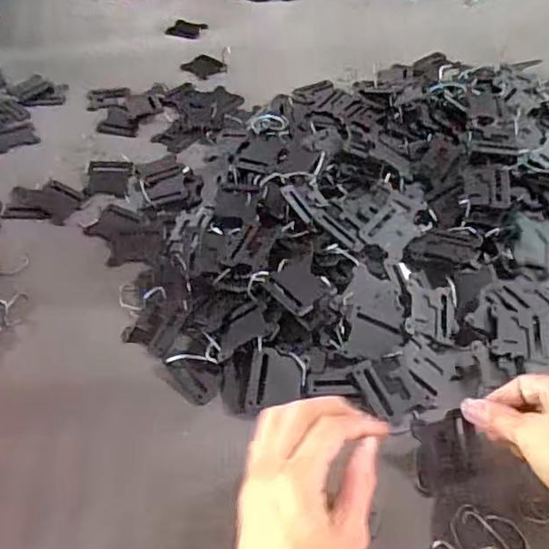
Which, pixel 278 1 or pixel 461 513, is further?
pixel 278 1

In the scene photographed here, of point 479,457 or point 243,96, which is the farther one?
point 243,96

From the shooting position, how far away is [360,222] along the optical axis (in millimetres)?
537

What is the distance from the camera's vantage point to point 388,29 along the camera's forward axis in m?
0.885

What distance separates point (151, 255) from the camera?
0.545 meters

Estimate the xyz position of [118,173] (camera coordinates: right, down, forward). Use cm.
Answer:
(-16.8, -10.9, 63.0)

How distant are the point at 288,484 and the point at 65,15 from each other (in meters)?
0.875

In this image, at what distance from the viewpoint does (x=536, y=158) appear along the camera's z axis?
1.850 feet

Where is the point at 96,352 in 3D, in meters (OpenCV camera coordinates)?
(-0.145, 0.064, 0.476)

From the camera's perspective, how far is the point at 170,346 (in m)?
0.472

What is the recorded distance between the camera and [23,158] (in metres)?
0.660

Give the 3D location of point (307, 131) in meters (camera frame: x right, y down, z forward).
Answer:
(0.035, -0.152, 0.628)

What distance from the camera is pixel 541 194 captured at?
56.2 cm

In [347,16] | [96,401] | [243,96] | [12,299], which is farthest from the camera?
[347,16]

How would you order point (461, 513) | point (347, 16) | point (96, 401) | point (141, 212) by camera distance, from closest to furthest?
point (461, 513)
point (96, 401)
point (141, 212)
point (347, 16)

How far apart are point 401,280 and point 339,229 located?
73 millimetres

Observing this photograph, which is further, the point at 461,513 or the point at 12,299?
the point at 12,299

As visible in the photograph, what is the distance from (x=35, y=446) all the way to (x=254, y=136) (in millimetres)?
379

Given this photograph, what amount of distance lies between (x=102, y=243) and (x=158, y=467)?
0.796 feet

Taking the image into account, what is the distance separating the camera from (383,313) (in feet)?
1.552

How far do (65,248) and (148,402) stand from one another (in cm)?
19.8

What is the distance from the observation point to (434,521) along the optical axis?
381 mm

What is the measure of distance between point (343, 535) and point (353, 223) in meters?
0.295
